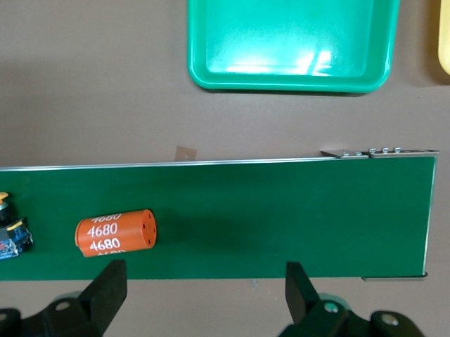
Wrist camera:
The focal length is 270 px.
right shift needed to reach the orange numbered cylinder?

No

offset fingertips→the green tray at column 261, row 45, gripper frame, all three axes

Right 5.9 cm, up 20.0 cm, forward 21.6 cm

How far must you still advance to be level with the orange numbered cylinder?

Approx. 13.1 cm

